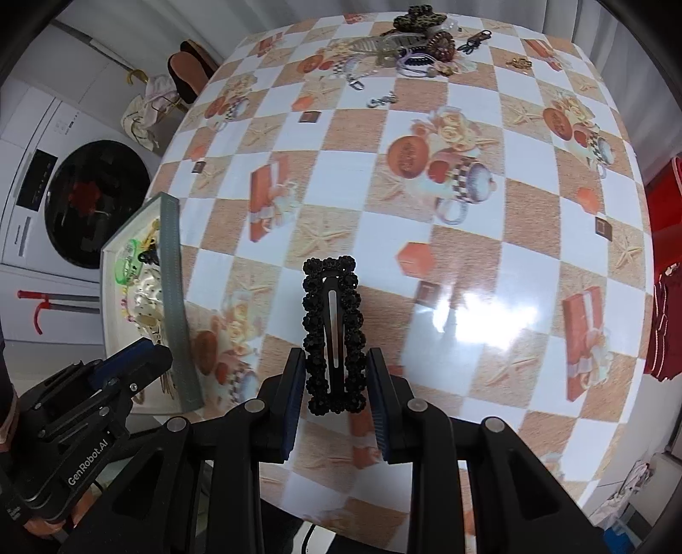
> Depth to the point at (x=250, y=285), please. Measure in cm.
25.9 cm.
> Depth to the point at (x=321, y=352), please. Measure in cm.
11.4 cm.
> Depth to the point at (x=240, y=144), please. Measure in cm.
29.6 cm.
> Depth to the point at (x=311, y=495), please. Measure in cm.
20.9 cm.
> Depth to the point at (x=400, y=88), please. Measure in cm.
23.4 cm.
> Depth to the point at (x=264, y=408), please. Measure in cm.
7.3 cm.
